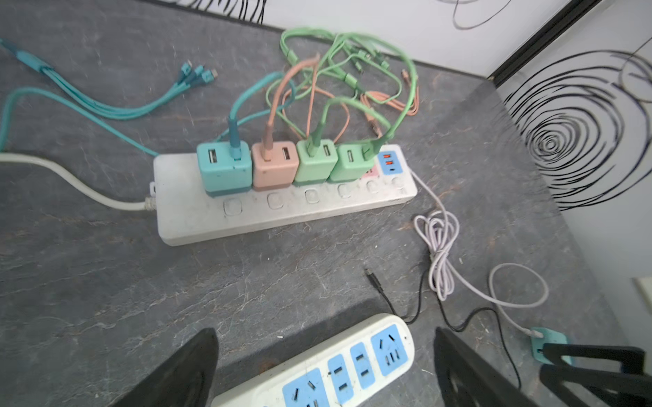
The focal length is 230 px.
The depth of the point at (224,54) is 0.326 m.
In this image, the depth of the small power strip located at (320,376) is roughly 0.202 m.
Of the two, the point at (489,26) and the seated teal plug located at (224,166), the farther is the point at (489,26).
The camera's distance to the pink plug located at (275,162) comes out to 0.206 m.
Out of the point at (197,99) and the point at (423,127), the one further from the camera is the point at (423,127).
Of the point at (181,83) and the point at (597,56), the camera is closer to the point at (181,83).
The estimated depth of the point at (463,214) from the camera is 0.385 m.
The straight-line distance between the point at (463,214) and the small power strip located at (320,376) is 0.321 m.
